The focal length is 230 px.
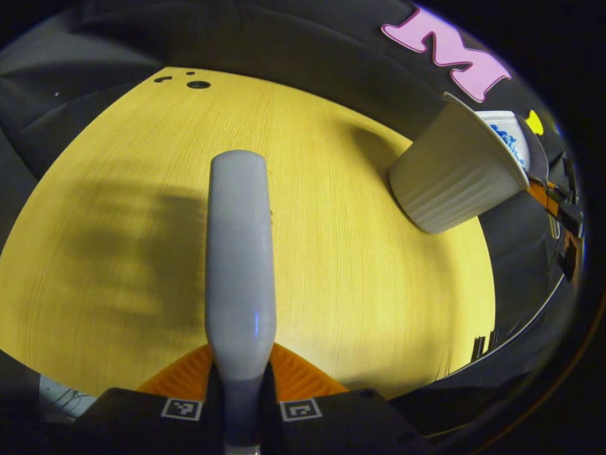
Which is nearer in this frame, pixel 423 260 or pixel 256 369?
pixel 256 369

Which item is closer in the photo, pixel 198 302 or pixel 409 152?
pixel 198 302

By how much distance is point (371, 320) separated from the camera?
20.9 cm

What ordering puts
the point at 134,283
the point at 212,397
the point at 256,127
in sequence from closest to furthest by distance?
the point at 212,397, the point at 134,283, the point at 256,127

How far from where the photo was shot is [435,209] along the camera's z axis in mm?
281

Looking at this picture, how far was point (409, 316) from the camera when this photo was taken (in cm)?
23.5

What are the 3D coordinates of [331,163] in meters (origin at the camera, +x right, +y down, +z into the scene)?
(0.041, -0.095, 0.290)

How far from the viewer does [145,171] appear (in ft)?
0.585

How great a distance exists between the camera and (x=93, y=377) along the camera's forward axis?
3.06 inches

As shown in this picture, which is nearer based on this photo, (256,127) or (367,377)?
(367,377)

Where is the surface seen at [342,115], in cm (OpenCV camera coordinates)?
(9.3, -24.8, 40.0)

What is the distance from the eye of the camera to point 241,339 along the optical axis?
7.8 centimetres

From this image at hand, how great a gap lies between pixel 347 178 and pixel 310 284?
166 mm

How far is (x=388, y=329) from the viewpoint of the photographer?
0.701 ft

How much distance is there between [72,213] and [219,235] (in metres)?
0.174

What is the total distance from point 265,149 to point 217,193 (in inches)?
6.65

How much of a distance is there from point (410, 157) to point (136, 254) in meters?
0.354

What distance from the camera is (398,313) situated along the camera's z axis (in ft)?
0.750

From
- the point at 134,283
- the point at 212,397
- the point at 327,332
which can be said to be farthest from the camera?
the point at 327,332

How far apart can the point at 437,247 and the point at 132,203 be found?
41.7cm

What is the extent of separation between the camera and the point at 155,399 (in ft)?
0.153

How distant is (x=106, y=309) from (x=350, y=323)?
213 millimetres

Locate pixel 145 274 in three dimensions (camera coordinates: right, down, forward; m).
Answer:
(-0.119, 0.041, 0.140)
